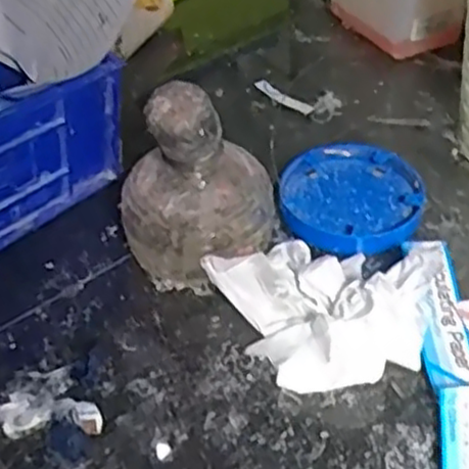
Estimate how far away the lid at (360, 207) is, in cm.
42.3
